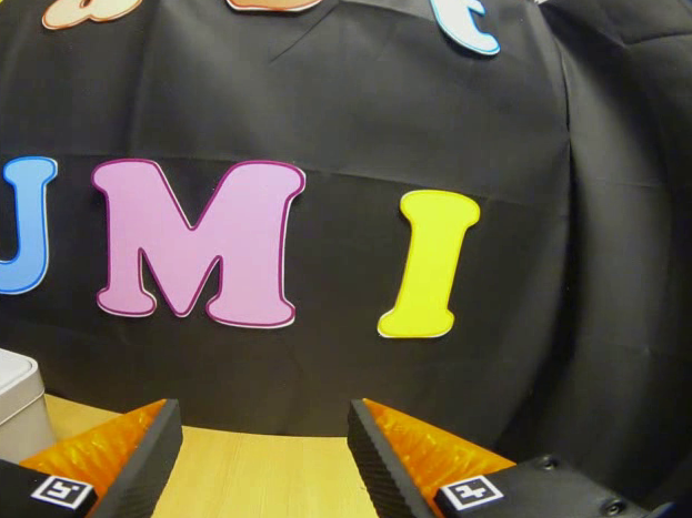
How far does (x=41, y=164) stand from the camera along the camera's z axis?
1.422 ft

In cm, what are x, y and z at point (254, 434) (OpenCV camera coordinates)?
(-16.3, 40.9, 62.9)

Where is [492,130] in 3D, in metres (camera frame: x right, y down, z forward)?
(0.289, -0.262, 0.588)

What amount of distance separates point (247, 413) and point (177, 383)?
151 mm

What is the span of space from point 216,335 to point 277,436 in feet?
0.962

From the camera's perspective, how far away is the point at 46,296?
48.4 cm

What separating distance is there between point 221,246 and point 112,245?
0.624 ft

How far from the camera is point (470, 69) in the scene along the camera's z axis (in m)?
0.570

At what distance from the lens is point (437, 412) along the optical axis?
0.673 metres

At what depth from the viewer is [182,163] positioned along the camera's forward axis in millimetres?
492

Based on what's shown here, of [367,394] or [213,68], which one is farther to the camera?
[367,394]

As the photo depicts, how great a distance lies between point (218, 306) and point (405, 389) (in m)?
0.398

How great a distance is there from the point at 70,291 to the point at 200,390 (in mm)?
325

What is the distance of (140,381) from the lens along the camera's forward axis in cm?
55.5

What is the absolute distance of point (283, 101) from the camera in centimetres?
50.9

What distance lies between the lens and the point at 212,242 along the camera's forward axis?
522 millimetres

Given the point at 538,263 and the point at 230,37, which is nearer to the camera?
the point at 230,37

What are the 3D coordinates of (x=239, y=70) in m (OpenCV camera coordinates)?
(-0.154, -0.353, 0.488)

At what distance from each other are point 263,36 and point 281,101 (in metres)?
0.157

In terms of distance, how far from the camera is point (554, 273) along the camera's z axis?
2.165 feet
